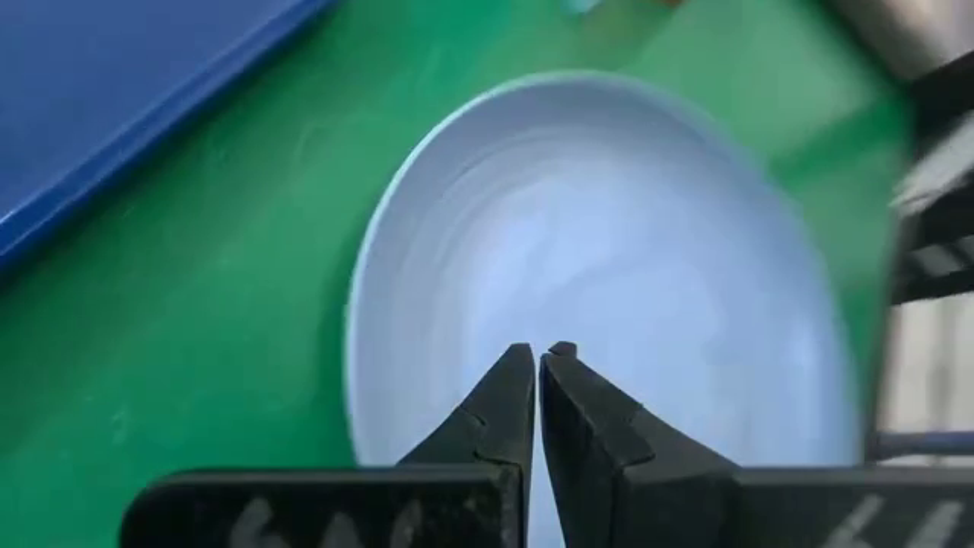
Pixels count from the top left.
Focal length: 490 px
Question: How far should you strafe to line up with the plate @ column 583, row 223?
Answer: Approximately 1.3 inches right.

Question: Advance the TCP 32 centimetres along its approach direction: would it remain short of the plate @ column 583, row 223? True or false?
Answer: false

